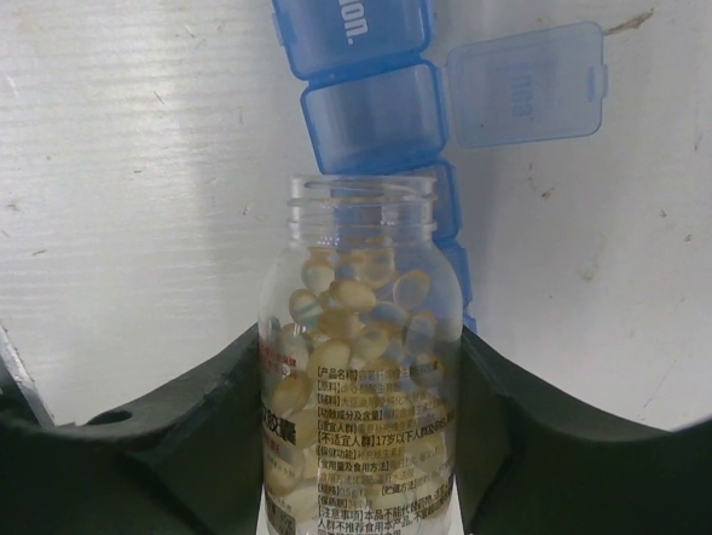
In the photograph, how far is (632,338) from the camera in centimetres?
20.0

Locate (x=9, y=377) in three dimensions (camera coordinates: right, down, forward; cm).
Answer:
(-14.8, 4.7, 20.2)

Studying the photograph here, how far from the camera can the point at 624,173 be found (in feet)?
0.541

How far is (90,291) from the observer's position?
182 mm

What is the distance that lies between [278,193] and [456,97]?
0.224 ft

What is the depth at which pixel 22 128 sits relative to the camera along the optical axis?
15.3 cm

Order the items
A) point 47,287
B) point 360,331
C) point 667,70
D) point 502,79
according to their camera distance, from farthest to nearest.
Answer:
1. point 47,287
2. point 667,70
3. point 502,79
4. point 360,331

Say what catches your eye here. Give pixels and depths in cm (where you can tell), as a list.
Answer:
- clear pill bottle [358, 462]
- blue pill organiser strip [370, 121]: 13.3 cm

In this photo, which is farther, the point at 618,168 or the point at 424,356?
the point at 618,168

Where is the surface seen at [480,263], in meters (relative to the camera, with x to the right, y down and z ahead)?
(0.048, -0.002, 0.181)

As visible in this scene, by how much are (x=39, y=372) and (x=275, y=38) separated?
168 mm

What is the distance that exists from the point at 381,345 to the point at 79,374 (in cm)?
16.3

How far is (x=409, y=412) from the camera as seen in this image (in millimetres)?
102

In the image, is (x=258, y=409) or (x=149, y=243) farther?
(x=149, y=243)

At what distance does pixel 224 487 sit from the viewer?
3.47 inches

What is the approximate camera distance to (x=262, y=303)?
0.375ft

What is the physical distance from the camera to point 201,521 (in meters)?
0.076

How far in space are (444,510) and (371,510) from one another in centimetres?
2.3
